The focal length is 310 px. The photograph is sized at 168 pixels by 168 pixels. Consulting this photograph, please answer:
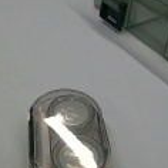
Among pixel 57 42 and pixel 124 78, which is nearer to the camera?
pixel 124 78

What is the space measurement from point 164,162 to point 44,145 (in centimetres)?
6.8

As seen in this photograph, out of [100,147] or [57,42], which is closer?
[100,147]

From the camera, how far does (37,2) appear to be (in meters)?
0.30

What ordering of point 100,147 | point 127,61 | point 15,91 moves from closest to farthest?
point 100,147 < point 15,91 < point 127,61

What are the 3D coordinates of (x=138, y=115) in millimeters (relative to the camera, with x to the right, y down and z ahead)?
(35, 21, 197)

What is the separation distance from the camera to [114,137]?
7.19 inches

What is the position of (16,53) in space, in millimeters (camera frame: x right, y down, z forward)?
(-51, -23, 238)

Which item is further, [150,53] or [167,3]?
[167,3]

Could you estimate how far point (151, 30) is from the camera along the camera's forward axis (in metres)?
0.24

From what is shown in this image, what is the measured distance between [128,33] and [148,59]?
0.04m

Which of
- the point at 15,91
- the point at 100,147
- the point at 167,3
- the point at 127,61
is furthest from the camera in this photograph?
the point at 167,3

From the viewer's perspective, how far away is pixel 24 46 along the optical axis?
246mm

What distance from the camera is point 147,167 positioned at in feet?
0.55

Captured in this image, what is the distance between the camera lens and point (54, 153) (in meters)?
0.15

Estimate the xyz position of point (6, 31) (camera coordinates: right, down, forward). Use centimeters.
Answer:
(-6.4, -4.2, 25.9)

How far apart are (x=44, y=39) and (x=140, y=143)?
121 mm

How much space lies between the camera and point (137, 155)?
0.17 m

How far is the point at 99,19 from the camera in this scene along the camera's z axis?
0.28m

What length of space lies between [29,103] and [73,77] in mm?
39

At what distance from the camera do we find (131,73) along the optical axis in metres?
0.23

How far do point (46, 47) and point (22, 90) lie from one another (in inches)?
2.04
